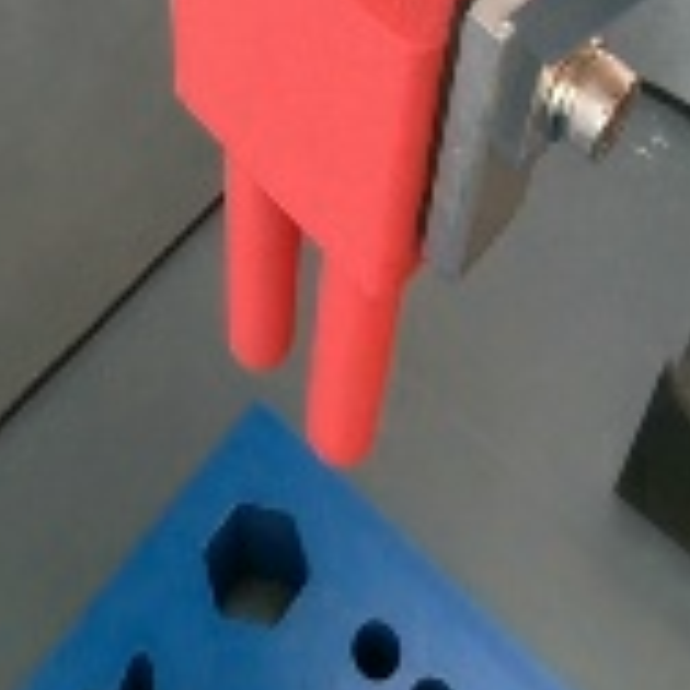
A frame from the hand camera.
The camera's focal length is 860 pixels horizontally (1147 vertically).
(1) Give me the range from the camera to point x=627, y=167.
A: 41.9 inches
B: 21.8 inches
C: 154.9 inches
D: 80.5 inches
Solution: B
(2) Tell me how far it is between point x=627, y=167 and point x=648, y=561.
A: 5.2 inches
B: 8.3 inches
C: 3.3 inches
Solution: B
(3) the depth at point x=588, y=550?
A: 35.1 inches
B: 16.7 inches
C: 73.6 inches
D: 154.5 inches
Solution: B
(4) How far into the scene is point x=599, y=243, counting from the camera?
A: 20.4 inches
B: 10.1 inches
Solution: A
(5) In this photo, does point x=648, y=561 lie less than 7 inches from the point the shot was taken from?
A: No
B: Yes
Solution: A
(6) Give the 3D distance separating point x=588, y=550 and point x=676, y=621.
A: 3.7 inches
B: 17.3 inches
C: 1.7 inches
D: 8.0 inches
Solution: C
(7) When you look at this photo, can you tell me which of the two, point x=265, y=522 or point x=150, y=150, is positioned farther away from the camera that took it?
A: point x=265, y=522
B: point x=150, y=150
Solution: B
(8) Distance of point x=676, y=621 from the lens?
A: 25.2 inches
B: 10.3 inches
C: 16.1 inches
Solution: C
